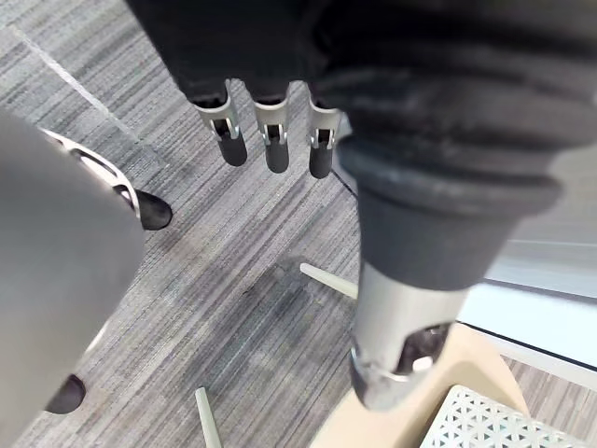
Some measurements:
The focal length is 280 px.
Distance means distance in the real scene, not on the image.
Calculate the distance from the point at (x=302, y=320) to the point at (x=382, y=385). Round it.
Approximately 24 in

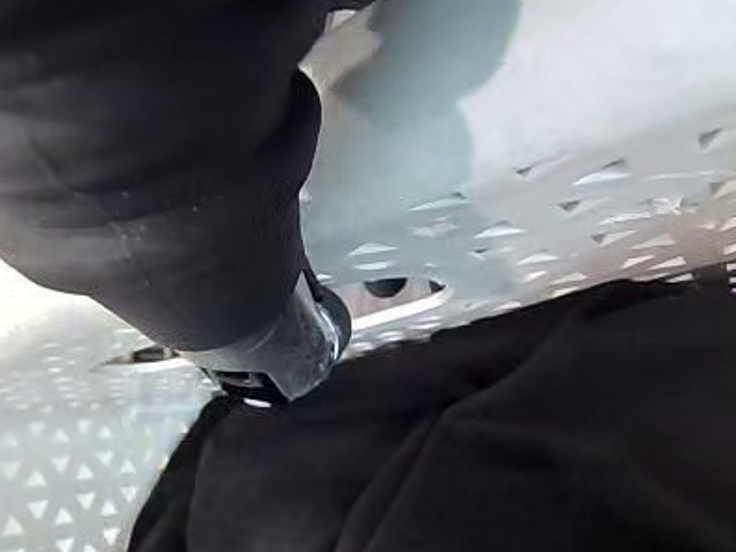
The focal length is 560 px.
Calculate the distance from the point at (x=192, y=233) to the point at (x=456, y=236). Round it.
Approximately 2 in

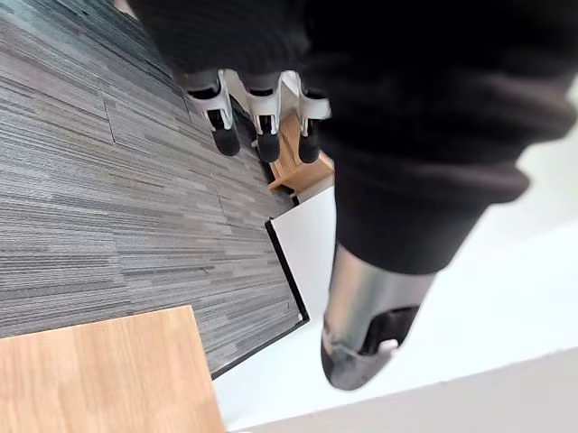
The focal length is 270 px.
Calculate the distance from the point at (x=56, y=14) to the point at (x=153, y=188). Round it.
Approximately 31 in

